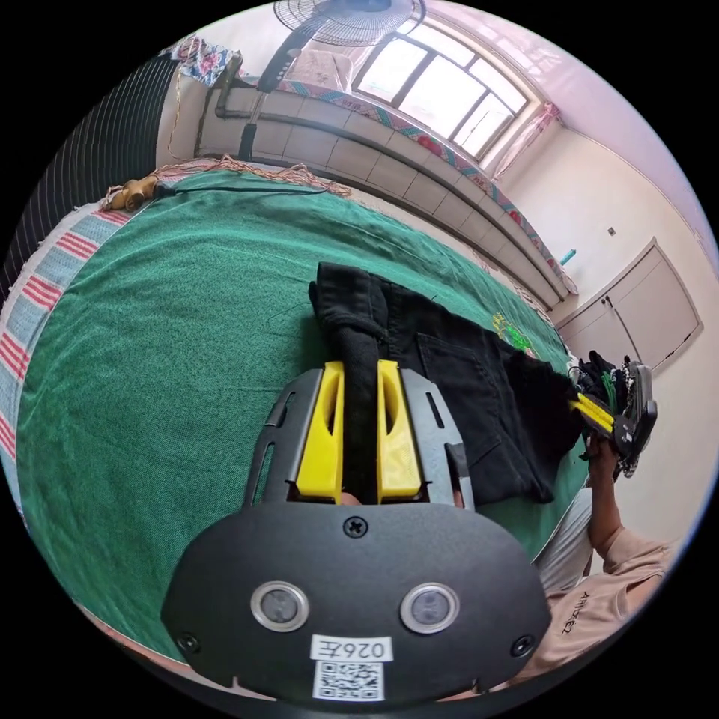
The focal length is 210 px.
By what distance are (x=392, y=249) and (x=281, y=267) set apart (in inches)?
12.10

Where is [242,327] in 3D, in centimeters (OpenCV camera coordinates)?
(-14.3, -4.5, 22.8)

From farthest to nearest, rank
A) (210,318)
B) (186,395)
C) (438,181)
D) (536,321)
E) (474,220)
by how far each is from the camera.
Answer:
(474,220) > (438,181) > (536,321) > (210,318) > (186,395)

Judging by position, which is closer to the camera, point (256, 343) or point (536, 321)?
point (256, 343)

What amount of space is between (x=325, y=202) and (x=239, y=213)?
23.0 centimetres

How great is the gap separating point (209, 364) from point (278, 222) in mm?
355

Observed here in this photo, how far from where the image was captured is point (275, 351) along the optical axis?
234mm

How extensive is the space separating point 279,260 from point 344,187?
1.959ft

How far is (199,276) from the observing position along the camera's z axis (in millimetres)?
227

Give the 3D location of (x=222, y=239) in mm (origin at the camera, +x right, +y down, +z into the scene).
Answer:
(-236, -215, 276)

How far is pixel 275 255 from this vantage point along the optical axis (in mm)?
312

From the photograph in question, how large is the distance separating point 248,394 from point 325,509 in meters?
0.181

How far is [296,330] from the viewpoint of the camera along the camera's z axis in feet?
0.855

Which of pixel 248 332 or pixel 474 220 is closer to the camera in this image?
pixel 248 332

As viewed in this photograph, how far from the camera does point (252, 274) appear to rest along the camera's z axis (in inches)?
10.66

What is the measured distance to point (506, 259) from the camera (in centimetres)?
167.8

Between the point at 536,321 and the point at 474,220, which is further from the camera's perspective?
the point at 474,220

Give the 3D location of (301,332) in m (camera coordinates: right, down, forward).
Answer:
(-0.076, -0.042, 0.262)

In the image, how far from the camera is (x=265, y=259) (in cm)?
29.8

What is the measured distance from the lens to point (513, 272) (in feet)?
6.009

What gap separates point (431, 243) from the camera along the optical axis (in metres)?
0.599

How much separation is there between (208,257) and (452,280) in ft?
1.984

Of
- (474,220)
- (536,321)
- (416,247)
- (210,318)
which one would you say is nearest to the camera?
(210,318)
